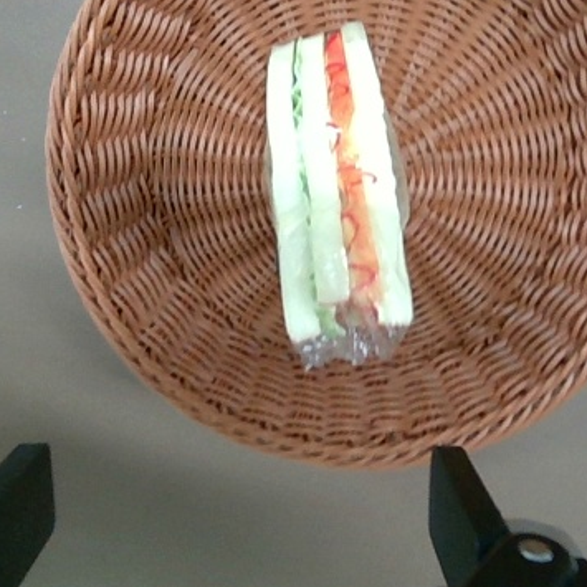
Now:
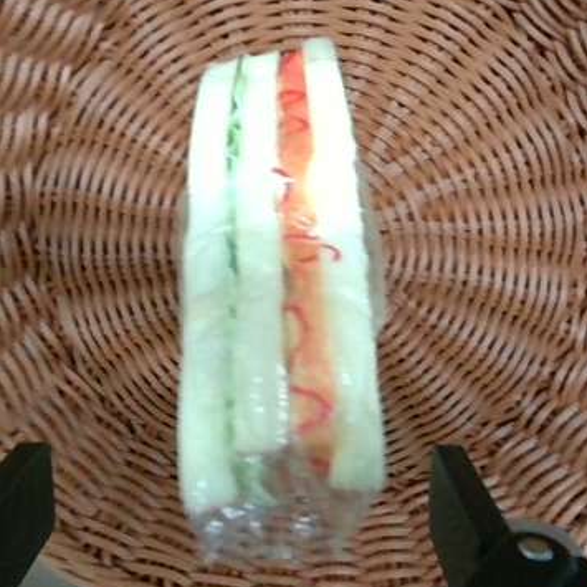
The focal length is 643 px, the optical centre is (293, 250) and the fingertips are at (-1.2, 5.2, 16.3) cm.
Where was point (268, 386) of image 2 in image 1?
[336, 261]
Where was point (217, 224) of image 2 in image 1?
[292, 163]
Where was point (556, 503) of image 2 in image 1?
[546, 353]
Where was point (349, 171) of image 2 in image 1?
[381, 121]
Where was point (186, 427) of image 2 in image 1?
[285, 293]
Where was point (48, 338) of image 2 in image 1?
[166, 258]
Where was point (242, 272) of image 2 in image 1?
[312, 194]
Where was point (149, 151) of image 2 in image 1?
[231, 114]
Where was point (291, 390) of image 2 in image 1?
[350, 265]
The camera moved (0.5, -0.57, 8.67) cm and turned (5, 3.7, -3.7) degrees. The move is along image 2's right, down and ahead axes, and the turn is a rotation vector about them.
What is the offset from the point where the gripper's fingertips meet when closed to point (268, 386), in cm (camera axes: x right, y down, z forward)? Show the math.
Same point in image 1: (336, 261)
Lens distortion: small
With the camera's turn undone = (336, 261) rotated by (-5, -3.7, 3.7) degrees = (292, 319)
Disparity in y = 319 − 386 = -67 px
Pixels from centre = 319 − 250 = 69 px
Depth = (focal length × move down − pixels from centre × move ahead) ÷ disparity = (643 × (-0.57) − 69 × 8.67) ÷ (-67) = (-366.51 − 598.23) ÷ (-67) = -964.74 ÷ (-67) = 14.4 cm
Right of the camera = (x − centre x) × depth ÷ focal length = (268 − 293) × 14.4 ÷ 643 = -0.6 cm
Down from the camera = (y − centre y) × depth ÷ focal length = (386 − 250) × 14.4 ÷ 643 = 3.0 cm
From the fingertips = (right, down, depth) − fingertips = (-0.6, 3.0, 14.4) − (-1.2, 5.2, 16.3) = (0.6, -2.2, -1.9) cm
Between the fingers? no
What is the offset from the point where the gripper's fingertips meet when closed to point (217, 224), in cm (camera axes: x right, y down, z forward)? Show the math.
Same point in image 1: (292, 163)
Lens distortion: small
With the camera's turn undone = (292, 163) rotated by (-5, -3.7, 3.7) degrees = (254, 218)
Disparity in x = 254 − 217 = 37 px
Pixels from centre = 254 − 293 = -39 px
Depth = (focal length × move right − pixels from centre × move ahead) ÷ disparity = (643 × 0.5 − (-39) × 8.67) ÷ 37 = (321.5 − (-338.13)) ÷ 37 = 659.63 ÷ 37 = 17.8 cm
Right of the camera = (x − centre x) × depth ÷ focal length = (217 − 293) × 17.8 ÷ 643 = -2.1 cm
Down from the camera = (y − centre y) × depth ÷ focal length = (224 − 250) × 17.8 ÷ 643 = -0.7 cm
From the fingertips = (right, down, depth) − fingertips = (-2.1, -0.7, 17.8) − (-1.2, 5.2, 16.3) = (-0.9, -5.9, 1.5) cm
Between the fingers? no
